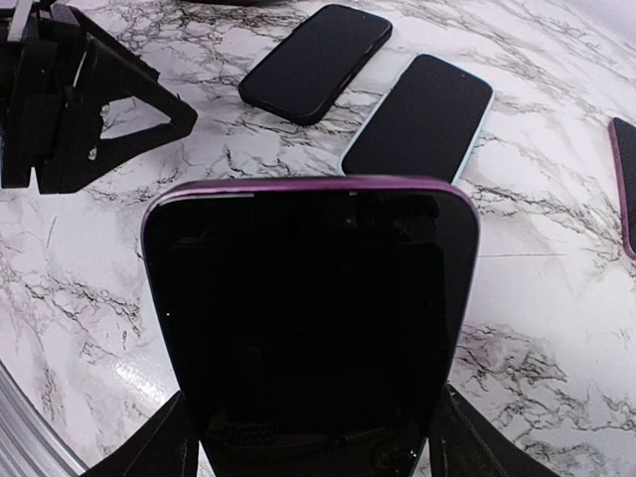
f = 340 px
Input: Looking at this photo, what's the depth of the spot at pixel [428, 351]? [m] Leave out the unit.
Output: 0.080
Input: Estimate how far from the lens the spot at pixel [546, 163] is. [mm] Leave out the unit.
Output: 223
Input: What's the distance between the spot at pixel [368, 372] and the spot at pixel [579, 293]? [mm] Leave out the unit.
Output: 203
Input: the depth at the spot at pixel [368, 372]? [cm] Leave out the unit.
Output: 8.0
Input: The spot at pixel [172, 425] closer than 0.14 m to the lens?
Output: Yes.
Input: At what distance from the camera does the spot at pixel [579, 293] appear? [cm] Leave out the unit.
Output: 18.6
